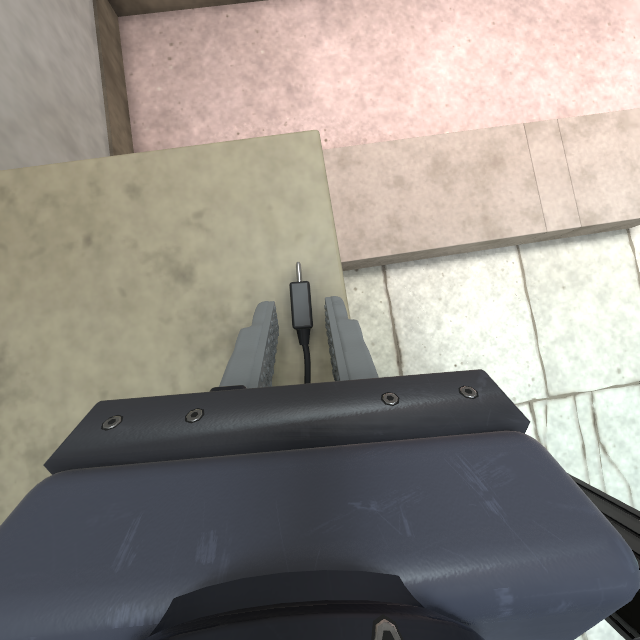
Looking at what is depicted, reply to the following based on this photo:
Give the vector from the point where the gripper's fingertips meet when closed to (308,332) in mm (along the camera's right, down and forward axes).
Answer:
(4, 12, 7)

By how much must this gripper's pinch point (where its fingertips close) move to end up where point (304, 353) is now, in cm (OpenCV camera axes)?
(0.2, 2.5, 0.7)

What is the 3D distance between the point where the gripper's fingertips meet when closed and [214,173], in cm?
11.6

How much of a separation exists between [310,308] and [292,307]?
0.011m

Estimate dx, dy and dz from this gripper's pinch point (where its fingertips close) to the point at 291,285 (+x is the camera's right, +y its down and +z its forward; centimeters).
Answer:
(-0.6, -1.7, 0.5)

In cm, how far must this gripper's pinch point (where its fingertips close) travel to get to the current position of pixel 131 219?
13.3

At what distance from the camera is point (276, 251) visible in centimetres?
18.3

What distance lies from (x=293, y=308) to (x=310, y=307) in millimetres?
11

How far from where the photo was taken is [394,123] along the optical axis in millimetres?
1063

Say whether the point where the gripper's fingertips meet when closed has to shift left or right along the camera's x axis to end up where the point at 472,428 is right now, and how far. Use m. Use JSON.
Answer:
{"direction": "right", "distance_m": 0.046}

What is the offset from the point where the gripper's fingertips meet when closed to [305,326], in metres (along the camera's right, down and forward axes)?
(0.002, 0.008, 0.004)

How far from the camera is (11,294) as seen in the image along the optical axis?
176 mm

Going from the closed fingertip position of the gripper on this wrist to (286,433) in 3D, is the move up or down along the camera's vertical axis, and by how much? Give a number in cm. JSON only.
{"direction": "down", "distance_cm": 3.0}

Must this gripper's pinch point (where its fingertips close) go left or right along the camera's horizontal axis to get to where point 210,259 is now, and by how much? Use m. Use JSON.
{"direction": "left", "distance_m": 0.062}

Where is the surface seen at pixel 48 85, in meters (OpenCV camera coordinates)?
(-0.701, -0.605, 0.699)

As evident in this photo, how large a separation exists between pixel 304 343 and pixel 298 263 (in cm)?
5.1

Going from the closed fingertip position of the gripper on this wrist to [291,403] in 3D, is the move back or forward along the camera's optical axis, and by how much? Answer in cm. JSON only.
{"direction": "back", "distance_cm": 9.2}

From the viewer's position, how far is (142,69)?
1.051 m

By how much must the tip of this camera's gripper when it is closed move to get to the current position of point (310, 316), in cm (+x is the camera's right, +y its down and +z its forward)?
(0.5, 0.2, 0.4)

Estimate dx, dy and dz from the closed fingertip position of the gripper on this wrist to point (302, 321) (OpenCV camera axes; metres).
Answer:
(0.001, 0.005, 0.004)
